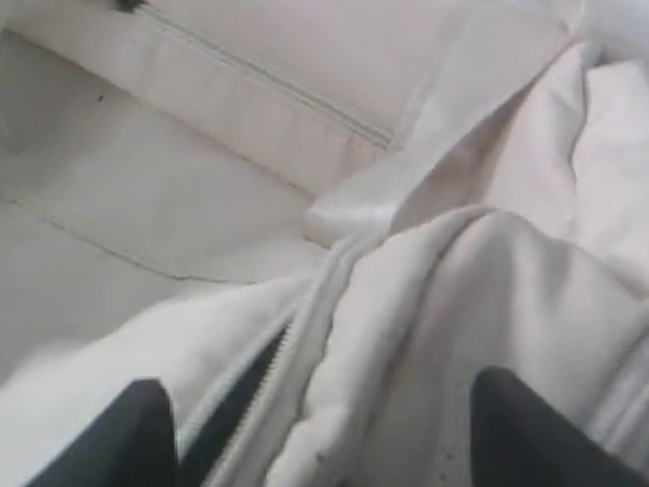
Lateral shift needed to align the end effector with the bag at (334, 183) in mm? 12 to the right
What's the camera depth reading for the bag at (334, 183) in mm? 310
